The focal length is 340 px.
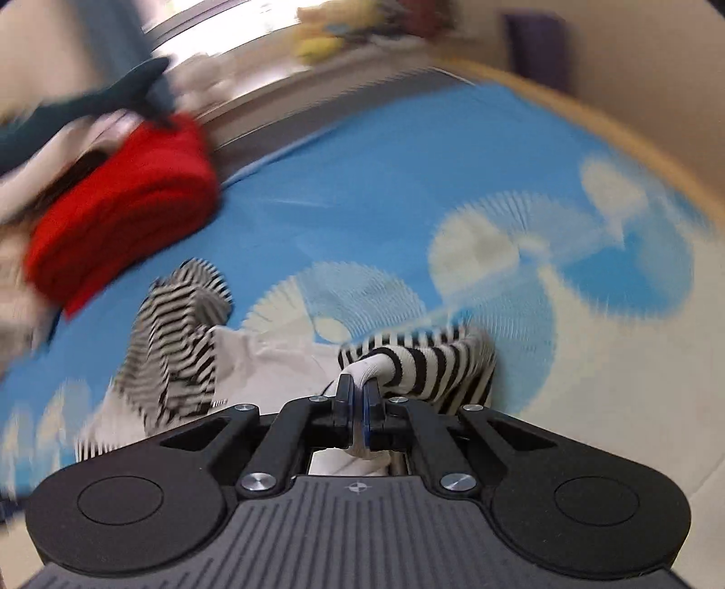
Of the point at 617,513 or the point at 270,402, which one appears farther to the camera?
the point at 270,402

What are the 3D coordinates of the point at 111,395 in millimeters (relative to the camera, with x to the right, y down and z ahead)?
(-415, 148, 437)

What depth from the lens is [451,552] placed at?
4.0 cm

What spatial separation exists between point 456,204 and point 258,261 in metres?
0.333

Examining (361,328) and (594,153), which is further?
(594,153)

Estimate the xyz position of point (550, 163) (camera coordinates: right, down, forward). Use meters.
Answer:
(0.330, -0.250, 0.488)

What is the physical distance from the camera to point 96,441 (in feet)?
1.301

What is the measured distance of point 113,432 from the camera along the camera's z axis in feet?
1.319

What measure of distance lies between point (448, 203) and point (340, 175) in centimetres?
24.4

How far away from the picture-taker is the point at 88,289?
0.664m

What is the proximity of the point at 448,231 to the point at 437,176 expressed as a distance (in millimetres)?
147

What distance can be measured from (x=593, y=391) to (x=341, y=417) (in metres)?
0.304

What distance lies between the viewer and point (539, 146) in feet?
1.717

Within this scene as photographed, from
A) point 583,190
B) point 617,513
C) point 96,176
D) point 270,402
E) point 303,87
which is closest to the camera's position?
point 617,513

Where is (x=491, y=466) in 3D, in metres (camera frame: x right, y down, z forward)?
(0.029, 0.036, 0.065)

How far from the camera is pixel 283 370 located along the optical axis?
396mm

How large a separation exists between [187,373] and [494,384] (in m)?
0.391

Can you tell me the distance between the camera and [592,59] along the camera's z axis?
60.5 cm

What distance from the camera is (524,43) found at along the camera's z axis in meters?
0.682

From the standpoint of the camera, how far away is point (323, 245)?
0.519 meters

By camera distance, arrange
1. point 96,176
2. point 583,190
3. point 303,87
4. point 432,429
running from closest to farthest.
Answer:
point 432,429 → point 583,190 → point 96,176 → point 303,87

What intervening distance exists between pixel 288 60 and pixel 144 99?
0.748m

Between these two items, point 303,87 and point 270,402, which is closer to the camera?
point 270,402
